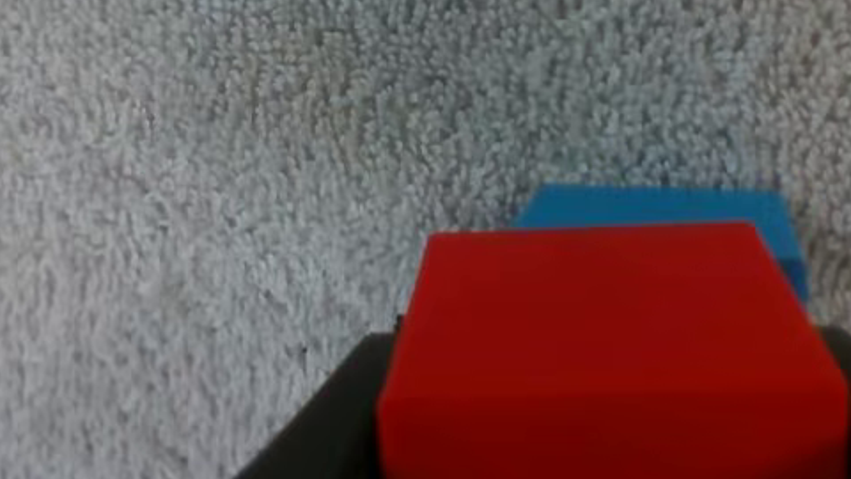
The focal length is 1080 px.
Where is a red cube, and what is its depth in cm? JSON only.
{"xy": [628, 368], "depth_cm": 9.2}
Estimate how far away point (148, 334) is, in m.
0.190
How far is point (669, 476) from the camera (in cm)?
9.0
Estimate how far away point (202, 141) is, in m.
0.186
